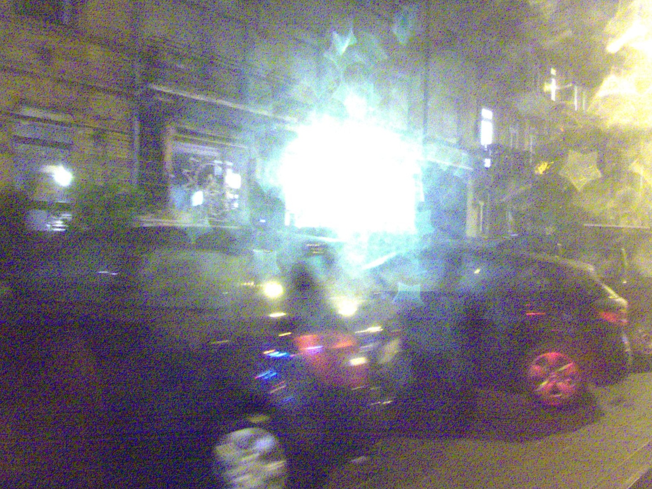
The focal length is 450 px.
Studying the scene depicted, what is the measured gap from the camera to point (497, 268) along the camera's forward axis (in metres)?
4.48

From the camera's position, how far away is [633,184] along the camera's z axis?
102ft

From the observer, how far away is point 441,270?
4.58 m

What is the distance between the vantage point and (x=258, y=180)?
12540 millimetres

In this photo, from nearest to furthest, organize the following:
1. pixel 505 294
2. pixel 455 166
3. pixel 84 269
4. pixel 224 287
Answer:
pixel 224 287, pixel 84 269, pixel 505 294, pixel 455 166

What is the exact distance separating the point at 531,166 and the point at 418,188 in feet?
28.2

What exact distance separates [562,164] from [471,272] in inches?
587

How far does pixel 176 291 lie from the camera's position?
2683 mm

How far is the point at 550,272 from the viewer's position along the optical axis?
4.32 meters

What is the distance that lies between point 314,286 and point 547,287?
272cm

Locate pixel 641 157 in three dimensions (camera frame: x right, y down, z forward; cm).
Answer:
(2255, -598, 3103)

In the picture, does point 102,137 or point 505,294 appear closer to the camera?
point 505,294

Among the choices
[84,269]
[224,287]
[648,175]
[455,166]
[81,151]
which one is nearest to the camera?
[224,287]

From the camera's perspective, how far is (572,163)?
55.2ft

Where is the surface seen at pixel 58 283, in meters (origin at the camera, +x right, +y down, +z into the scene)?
(-1.77, 0.25, 3.06)

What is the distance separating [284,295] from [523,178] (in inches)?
738

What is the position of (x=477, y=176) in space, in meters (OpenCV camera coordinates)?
(6.47, -2.78, 18.78)

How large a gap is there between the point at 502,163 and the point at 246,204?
13.0 m

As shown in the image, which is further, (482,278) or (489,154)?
(489,154)

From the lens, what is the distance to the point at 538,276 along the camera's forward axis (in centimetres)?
436

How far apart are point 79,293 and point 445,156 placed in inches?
640

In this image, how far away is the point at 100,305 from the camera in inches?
109

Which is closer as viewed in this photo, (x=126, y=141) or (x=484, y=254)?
(x=484, y=254)
